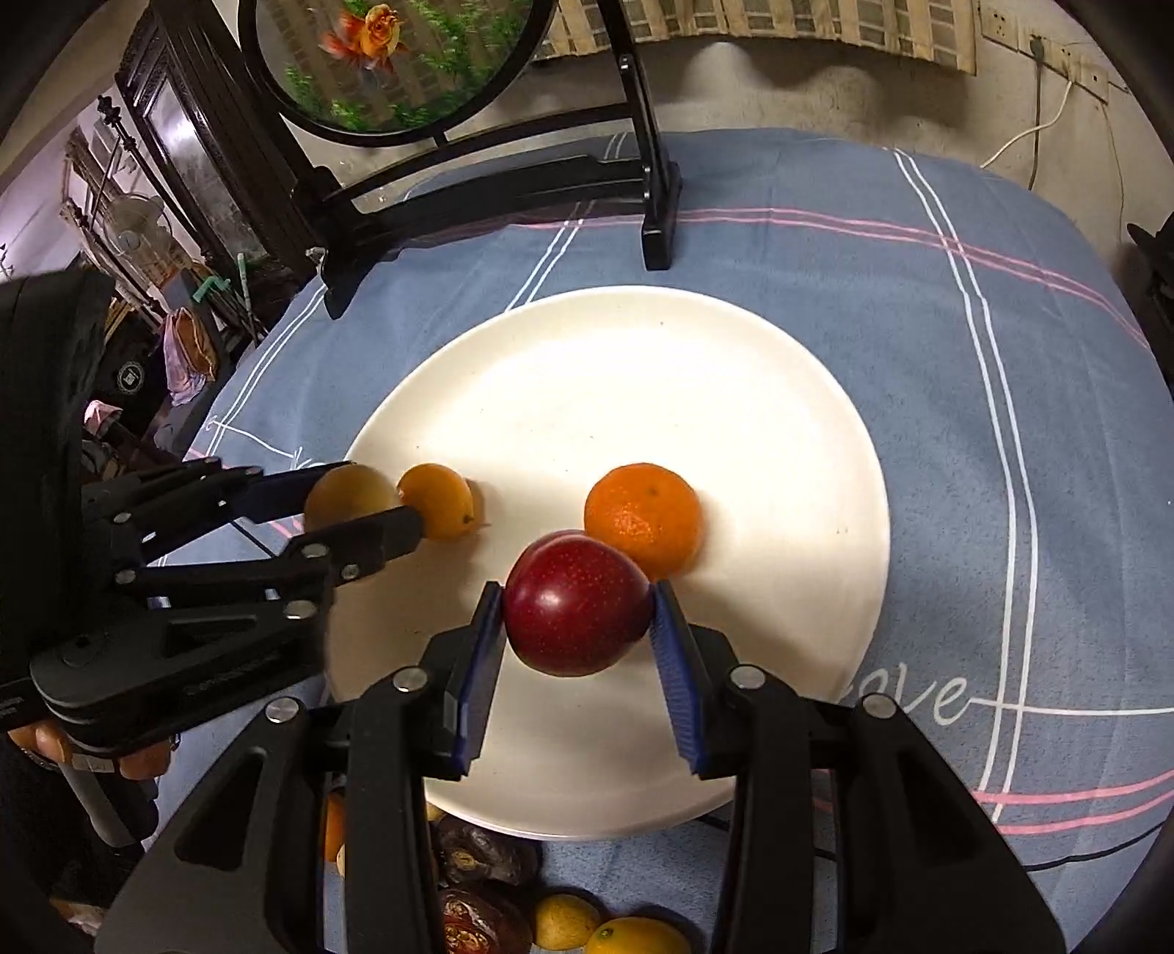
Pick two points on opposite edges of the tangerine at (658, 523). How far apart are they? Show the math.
Actual size ~ 4.5 cm
Endpoints: (599, 481), (700, 553)
Apparent size = sqrt((700 - 599)**2 + (553 - 481)**2) = 124 px
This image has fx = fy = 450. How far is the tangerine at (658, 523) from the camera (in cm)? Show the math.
Depth = focal length * actual size / apparent size = 450 * 4.5 / 124 = 16.3 cm
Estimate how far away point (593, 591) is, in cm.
10.2
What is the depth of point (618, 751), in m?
0.142
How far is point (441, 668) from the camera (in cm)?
7.9
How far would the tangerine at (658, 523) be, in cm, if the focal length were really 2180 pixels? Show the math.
Depth = focal length * actual size / apparent size = 2180 * 4.5 / 124 = 79.1 cm
